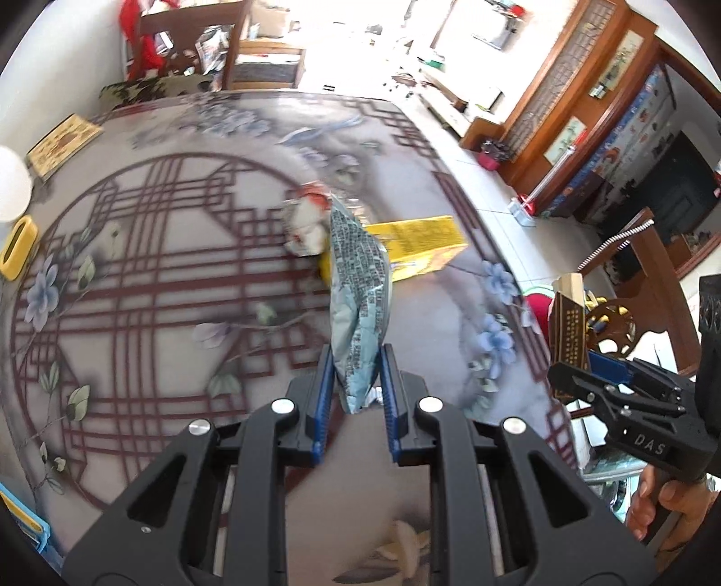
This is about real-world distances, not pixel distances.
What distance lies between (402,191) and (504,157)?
2330 mm

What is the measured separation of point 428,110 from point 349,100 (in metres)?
2.778

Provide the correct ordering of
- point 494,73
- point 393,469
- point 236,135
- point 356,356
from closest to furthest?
point 356,356 → point 393,469 → point 236,135 → point 494,73

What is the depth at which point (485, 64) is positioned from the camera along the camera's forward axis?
209.7 centimetres

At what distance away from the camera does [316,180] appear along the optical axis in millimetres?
337

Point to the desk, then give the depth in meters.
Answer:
(158, 271), 0.218 meters

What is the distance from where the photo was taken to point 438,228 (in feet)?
0.849

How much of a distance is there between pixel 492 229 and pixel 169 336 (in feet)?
6.299

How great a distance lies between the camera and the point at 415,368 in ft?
0.803

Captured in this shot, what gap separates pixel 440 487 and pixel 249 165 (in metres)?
0.375

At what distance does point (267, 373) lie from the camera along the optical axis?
207 mm

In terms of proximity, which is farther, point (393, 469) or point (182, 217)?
point (182, 217)

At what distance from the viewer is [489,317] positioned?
30.2 centimetres

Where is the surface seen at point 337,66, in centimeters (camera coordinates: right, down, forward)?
(-26.6, -278.2, 276.6)

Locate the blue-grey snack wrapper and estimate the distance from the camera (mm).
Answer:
(358, 289), 110 mm

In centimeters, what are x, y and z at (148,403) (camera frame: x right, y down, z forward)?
(-16.9, 9.7, 16.1)

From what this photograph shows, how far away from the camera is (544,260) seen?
1.774 metres

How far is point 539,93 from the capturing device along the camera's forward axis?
160.6cm

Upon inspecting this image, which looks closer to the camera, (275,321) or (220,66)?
(275,321)
